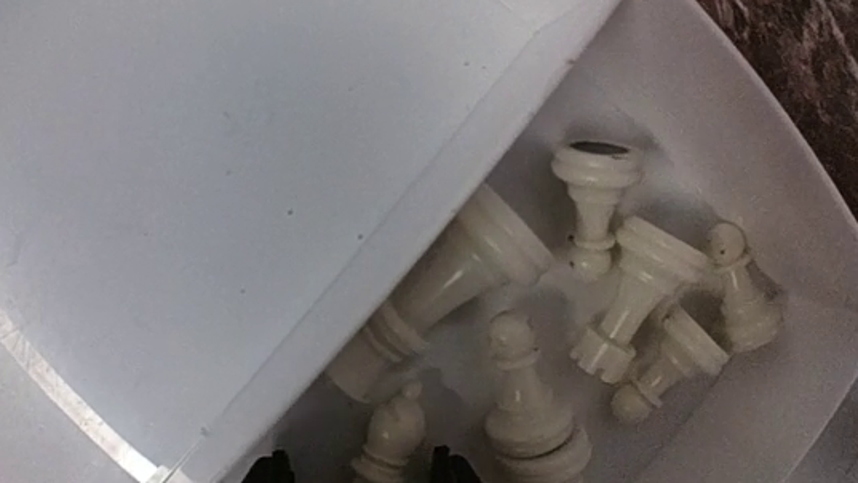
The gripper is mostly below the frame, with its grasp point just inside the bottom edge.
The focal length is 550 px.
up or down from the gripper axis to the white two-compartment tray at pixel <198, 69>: up
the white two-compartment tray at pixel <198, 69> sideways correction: left 1 in
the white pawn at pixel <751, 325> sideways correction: right 3 in
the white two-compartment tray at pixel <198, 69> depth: 3 in
